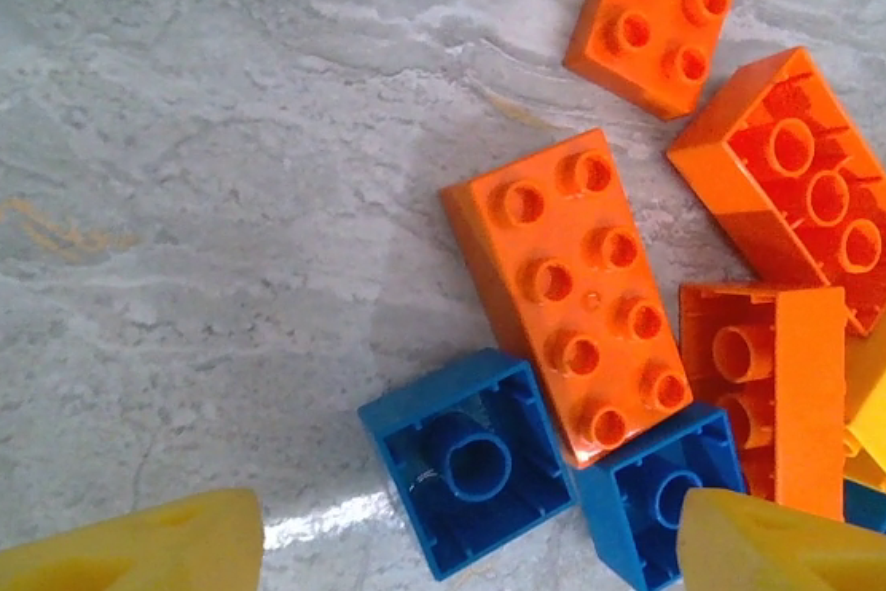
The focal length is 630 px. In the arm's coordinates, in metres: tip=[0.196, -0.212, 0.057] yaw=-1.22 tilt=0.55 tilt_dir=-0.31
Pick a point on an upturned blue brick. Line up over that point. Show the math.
Upturned blue brick: at (470, 461)
Spot straight below the gripper: (422, 474)
Error right in the image ≈ 0.011 m
Error up in the image ≈ 0.001 m
Image right, in the arm's axes = (cos(yaw), sin(yaw)) = (cos(-1.22), sin(-1.22)) = (0.344, -0.939)
Image up, in the arm's axes = (-sin(yaw), cos(yaw)) = (0.939, 0.344)
Move = error right · image right + error up · image up = 0.011 · (0.344, -0.939) + 0.001 · (0.939, 0.344) = (0.005, -0.010) m
Goal = tip + move = (0.196, -0.212) + (0.005, -0.010) = (0.201, -0.222) m
Distance to move = √(0.005² + (-0.010)²) = 0.011 m
Already lined up (within 0.02 m)? 0.011 < 0.02, so yes
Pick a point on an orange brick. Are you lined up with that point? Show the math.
Orange brick: at (582, 297)
Spot straight below the gripper: (422, 474)
Error right in the image ≈ 0.033 m
Error up in the image ≈ 0.033 m
Image right, in the arm's axes = (cos(yaw), sin(yaw)) = (cos(-1.22), sin(-1.22)) = (0.344, -0.939)
Image up, in the arm's axes = (-sin(yaw), cos(yaw)) = (0.939, 0.344)
Move = error right · image right + error up · image up = 0.033 · (0.344, -0.939) + 0.033 · (0.939, 0.344) = (0.042, -0.020) m
Goal = tip + move = (0.196, -0.212) + (0.042, -0.020) = (0.238, -0.232) m
Distance to move = √(0.042² + (-0.020)²) = 0.047 m
Lined up (within 0.02 m)? 0.047 ≥ 0.02, so no
